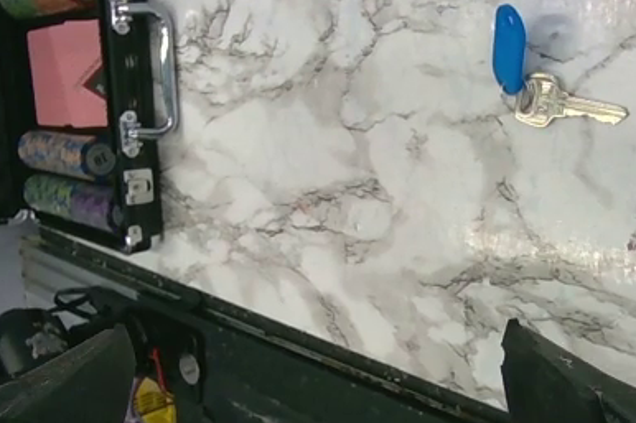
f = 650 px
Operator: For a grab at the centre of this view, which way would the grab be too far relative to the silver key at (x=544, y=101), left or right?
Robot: Left.
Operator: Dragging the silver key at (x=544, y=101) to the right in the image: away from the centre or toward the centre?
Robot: Away from the centre.
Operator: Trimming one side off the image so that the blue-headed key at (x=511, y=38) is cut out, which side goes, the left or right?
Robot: Right.
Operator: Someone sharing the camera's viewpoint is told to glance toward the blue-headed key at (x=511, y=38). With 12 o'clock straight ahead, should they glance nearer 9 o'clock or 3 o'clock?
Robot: 3 o'clock.
